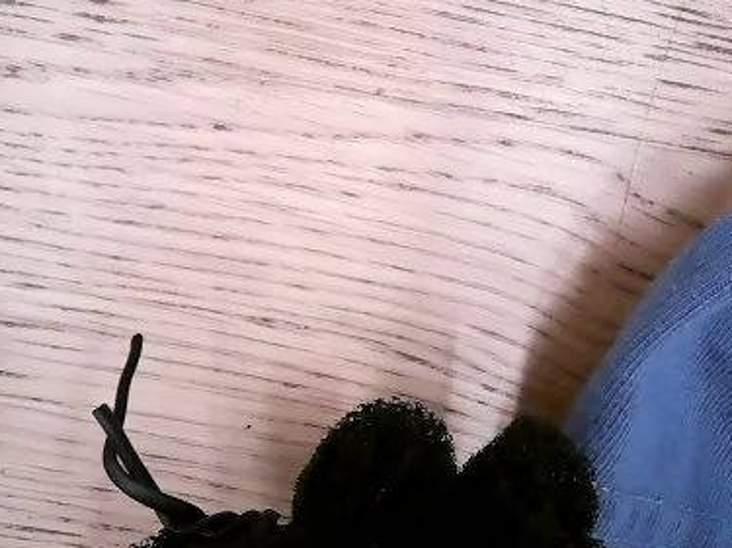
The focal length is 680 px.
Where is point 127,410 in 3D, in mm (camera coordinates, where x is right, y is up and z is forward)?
(-30, -17, 94)

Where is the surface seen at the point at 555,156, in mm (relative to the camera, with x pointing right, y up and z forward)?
(27, 17, 95)

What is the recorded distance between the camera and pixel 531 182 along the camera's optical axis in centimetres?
9.5

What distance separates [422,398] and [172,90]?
5.4 centimetres

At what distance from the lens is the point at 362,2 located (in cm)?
9.2

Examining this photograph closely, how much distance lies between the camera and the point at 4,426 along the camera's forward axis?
9.4 centimetres

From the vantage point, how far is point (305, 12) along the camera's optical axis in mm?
91

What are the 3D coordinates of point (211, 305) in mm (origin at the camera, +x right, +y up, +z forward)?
(-20, -4, 94)

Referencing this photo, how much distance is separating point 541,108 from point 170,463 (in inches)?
2.75

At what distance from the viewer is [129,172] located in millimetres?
92

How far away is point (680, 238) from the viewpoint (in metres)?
0.098

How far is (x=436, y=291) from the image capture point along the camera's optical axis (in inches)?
3.75

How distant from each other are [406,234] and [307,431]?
0.030 m

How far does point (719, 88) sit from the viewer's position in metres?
0.096

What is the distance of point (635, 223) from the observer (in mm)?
97

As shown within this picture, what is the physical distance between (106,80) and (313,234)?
3.3 cm
